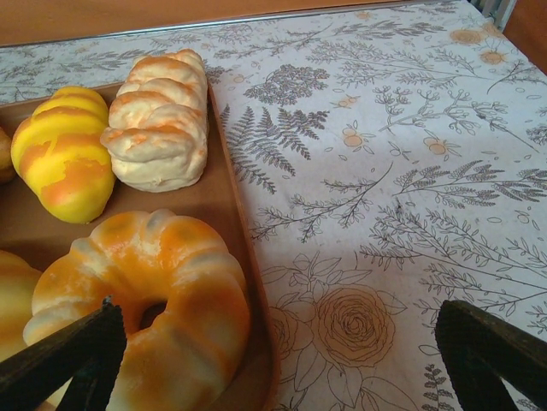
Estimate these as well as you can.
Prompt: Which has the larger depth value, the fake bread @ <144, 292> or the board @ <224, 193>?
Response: The board.

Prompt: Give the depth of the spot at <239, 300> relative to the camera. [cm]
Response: 13.3 cm.

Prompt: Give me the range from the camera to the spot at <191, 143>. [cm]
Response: 19.2 cm.

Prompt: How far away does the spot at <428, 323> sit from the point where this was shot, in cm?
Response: 15.9 cm.

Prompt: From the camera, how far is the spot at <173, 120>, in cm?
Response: 19.1 cm.

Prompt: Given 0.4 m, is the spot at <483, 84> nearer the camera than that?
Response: Yes.

